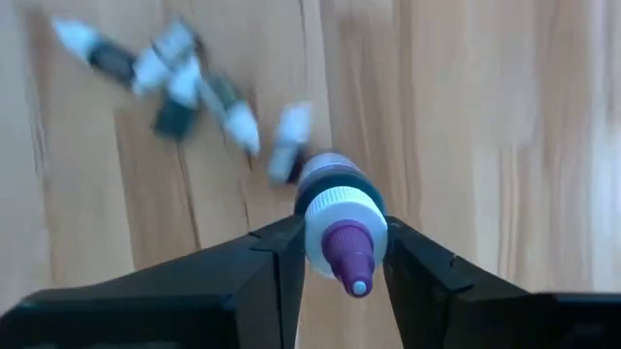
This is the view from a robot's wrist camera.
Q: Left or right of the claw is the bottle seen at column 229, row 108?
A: Left.
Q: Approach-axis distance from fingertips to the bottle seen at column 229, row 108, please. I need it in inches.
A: 3.3 inches.
